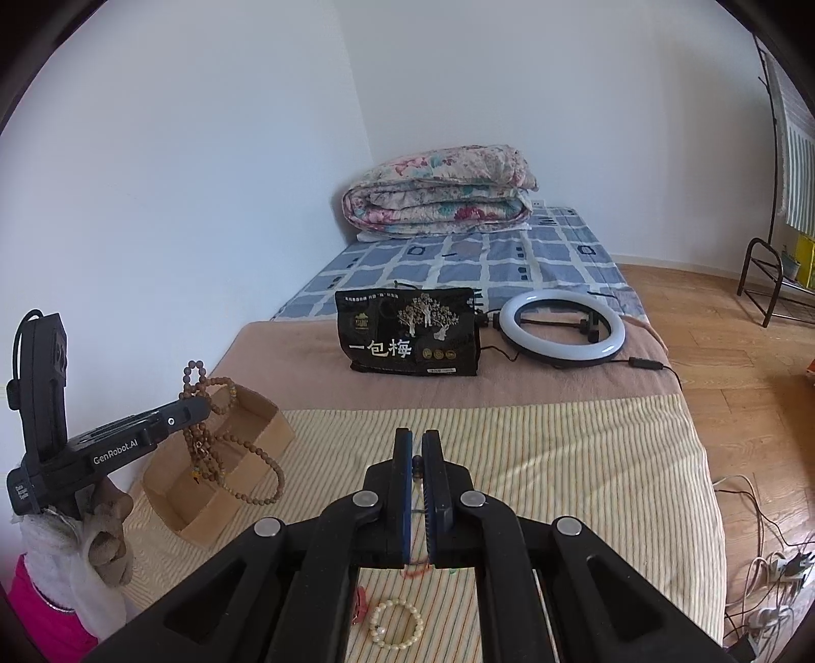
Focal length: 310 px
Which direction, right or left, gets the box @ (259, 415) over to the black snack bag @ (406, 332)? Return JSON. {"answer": "right"}
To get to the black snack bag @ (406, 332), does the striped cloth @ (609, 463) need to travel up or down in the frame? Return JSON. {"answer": "up"}
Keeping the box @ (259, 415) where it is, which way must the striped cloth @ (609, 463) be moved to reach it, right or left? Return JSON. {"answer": "left"}
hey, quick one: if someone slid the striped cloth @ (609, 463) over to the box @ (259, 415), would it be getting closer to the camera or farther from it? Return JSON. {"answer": "farther"}
